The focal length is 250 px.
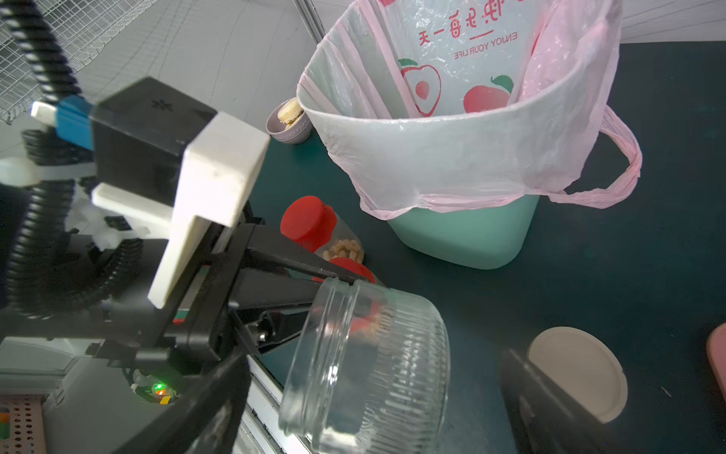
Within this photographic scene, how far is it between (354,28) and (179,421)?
1.024 feet

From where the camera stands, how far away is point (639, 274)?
28.5 centimetres

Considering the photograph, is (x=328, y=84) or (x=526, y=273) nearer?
(x=328, y=84)

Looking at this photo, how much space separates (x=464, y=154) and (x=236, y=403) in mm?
154

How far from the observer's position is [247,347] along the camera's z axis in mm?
147

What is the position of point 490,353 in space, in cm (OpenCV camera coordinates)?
(14.0, 14.6, 30.1)

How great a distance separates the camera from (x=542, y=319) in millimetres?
299

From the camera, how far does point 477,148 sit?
0.147 metres

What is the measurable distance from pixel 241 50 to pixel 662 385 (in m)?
0.955

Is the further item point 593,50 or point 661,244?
point 661,244

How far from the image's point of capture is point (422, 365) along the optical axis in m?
0.111

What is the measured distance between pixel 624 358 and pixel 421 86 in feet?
1.164

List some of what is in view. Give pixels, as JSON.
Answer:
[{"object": "squat clear jar", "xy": [374, 366]}]

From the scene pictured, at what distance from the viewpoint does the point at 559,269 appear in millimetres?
316

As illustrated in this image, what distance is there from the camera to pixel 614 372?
0.244 metres

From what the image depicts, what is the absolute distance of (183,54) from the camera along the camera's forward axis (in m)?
0.592

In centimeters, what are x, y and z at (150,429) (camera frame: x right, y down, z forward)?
(-5.3, 4.6, 6.0)

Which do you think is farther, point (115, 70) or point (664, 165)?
point (115, 70)
